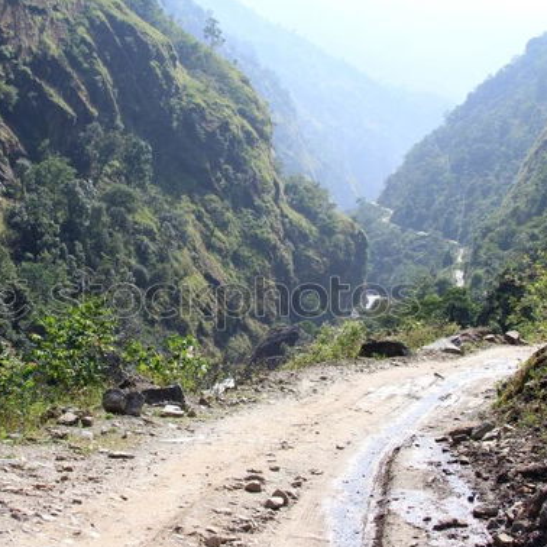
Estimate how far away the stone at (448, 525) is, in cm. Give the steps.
Edges: (432, 529), (467, 524)
Physical span ≈ 28.4 cm
Span in the image = √((467 − 432)² + (529 − 524)²) = 35 px
Focal length ≈ 740 px
Depth = focal length × physical span ÷ span in the image = 740 × 28.4 ÷ 35 = 600.5 cm
